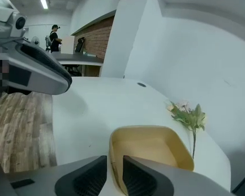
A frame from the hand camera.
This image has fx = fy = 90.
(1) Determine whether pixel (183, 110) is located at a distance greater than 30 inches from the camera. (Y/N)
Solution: N.
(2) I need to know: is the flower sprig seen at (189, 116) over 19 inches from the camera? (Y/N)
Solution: N.
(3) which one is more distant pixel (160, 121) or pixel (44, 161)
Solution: Pixel (44, 161).
